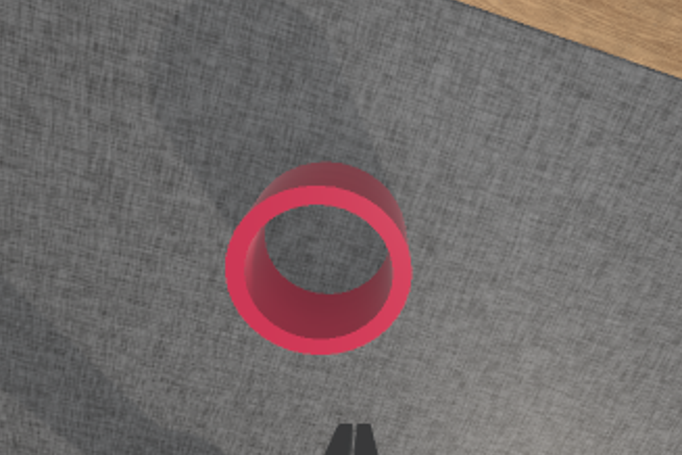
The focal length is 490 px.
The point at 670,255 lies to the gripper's right.
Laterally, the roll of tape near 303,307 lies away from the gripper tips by 4.2 cm left.
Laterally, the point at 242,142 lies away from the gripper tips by 7.5 cm left.
